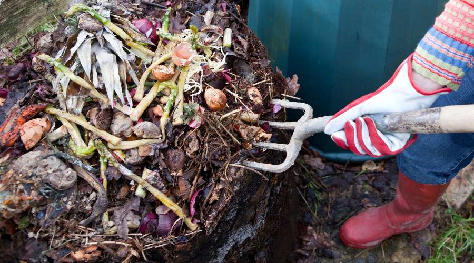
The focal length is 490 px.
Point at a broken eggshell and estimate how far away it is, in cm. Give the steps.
Position in the image: (33, 131)
Edge pixels: (23, 142), (47, 118)
Apparent size = sqrt((47 - 23)**2 + (142 - 118)**2) = 34 px
Real size ~ 6.5 cm
Depth = focal length * real size / apparent size = 490 * 6.5 / 34 = 93.7 cm
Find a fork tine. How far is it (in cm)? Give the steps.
Position in the image: (274, 167)
Edge pixels: (244, 164), (295, 159)
Apparent size = sqrt((295 - 244)**2 + (164 - 159)**2) = 51 px
Real size ~ 10.4 cm
Depth = focal length * real size / apparent size = 490 * 10.4 / 51 = 99.9 cm
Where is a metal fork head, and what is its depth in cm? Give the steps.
Position in the image: (293, 141)
Edge pixels: (267, 171), (305, 103)
Apparent size = sqrt((305 - 267)**2 + (171 - 103)**2) = 78 px
Real size ~ 15.8 cm
Depth = focal length * real size / apparent size = 490 * 15.8 / 78 = 99.3 cm
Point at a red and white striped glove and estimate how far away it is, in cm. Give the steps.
Position in the image: (379, 103)
Edge pixels: (339, 146), (445, 87)
Apparent size = sqrt((445 - 339)**2 + (146 - 87)**2) = 121 px
Real size ~ 21.7 cm
Depth = focal length * real size / apparent size = 490 * 21.7 / 121 = 87.9 cm
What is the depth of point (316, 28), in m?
1.222
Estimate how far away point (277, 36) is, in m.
1.334
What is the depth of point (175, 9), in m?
1.133
